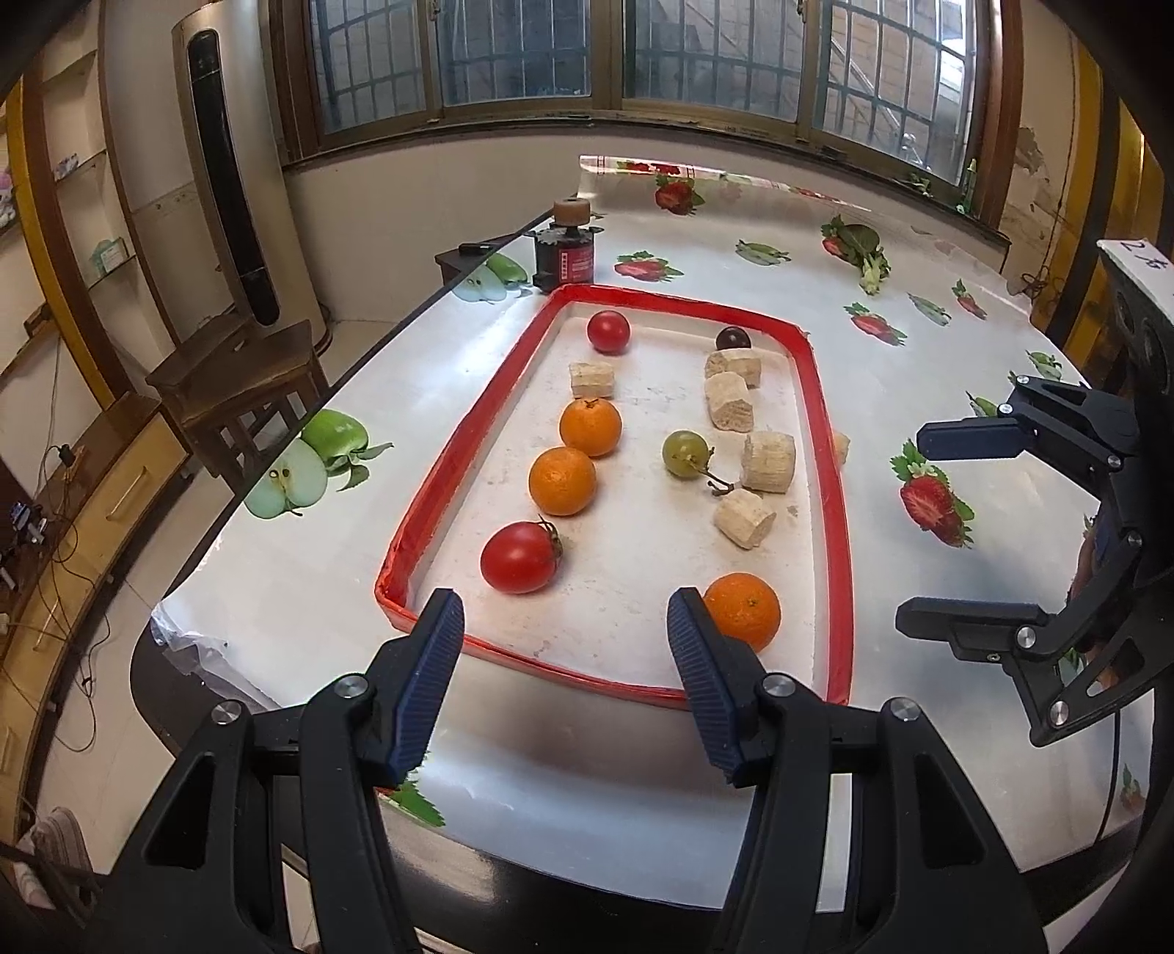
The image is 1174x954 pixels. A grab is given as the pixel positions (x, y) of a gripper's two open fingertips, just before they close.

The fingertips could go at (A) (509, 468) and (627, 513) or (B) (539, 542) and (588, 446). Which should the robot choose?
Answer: A

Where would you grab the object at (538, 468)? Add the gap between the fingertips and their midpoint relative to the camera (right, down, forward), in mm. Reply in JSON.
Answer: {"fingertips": [[511, 497], [616, 495]], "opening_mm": 55, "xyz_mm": [0, 8, 235]}

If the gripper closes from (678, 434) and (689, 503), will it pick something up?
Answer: Yes

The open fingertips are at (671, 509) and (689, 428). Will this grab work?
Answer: Yes

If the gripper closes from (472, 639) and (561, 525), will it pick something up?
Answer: No

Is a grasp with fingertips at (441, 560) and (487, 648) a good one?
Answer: No

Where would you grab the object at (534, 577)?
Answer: [[451, 611], [591, 528]]

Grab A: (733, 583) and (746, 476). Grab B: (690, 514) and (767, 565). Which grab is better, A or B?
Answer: B

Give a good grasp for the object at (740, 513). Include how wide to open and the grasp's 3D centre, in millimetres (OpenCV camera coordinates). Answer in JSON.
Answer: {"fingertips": [[696, 522], [780, 539]], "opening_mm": 47, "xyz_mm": [91, 26, 220]}

